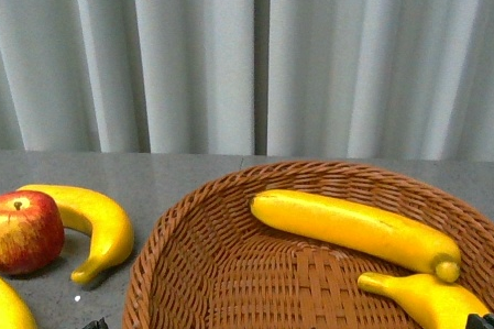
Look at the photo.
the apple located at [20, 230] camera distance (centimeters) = 36.4
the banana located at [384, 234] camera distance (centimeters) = 35.8
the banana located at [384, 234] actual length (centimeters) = 17.9
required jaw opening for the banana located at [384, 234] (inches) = 1.5
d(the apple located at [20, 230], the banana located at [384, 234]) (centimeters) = 30.2
